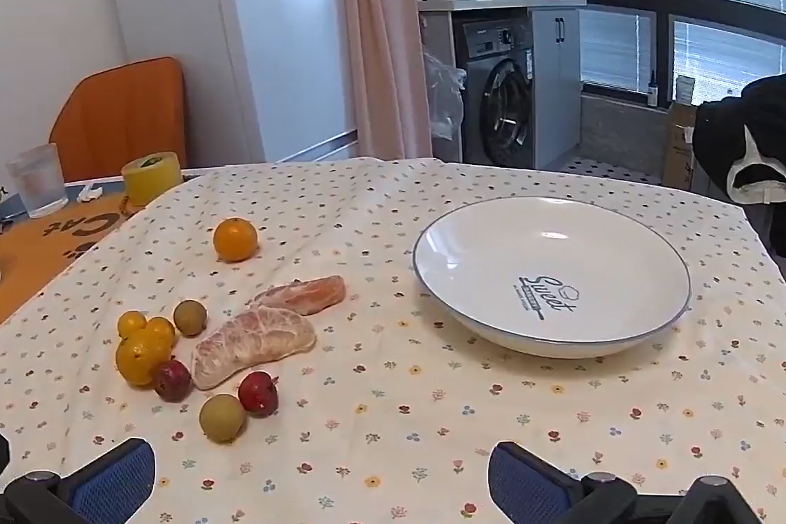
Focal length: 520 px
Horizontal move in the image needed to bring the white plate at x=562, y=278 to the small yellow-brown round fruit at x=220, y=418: left.
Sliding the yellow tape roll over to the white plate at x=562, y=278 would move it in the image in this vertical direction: down.
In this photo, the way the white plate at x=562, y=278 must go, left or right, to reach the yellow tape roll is left.
